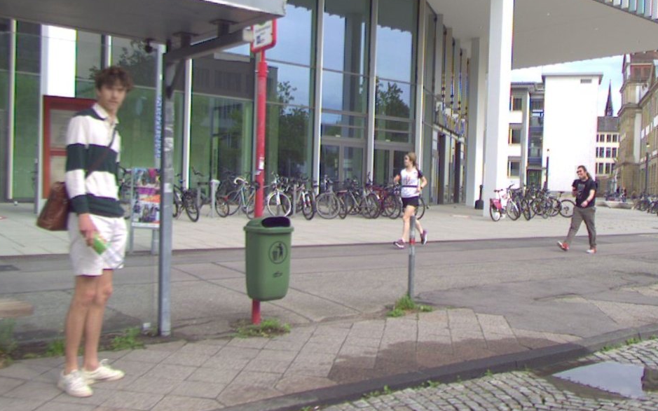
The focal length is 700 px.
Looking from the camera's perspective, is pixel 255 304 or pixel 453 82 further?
pixel 453 82

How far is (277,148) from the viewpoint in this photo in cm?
7102

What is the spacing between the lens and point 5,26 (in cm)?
497

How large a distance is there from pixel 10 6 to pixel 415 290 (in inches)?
208

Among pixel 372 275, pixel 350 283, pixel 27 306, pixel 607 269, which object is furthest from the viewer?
pixel 607 269

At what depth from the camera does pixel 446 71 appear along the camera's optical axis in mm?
31377

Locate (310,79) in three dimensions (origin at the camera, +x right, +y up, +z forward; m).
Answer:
(-0.62, 4.16, 23.83)

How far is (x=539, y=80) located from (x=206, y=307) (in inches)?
2888

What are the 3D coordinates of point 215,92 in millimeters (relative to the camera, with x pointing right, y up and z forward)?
(-3447, 3327, 21387)

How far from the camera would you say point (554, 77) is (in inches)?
2807

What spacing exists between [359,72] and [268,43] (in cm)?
1881

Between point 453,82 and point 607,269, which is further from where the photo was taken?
point 453,82

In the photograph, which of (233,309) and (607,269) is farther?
(607,269)

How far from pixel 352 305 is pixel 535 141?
6891 centimetres

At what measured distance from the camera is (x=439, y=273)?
9.83m

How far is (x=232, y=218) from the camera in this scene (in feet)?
54.4

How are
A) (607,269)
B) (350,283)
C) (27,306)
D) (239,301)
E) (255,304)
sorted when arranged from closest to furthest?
(27,306)
(255,304)
(239,301)
(350,283)
(607,269)

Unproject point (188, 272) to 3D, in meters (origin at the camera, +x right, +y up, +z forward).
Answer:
(-1.74, -0.80, 8.71)

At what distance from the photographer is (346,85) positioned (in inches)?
1167

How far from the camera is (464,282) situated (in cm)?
908

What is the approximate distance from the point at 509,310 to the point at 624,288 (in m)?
2.89

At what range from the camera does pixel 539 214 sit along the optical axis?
2473 cm

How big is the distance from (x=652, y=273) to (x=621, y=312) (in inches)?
144
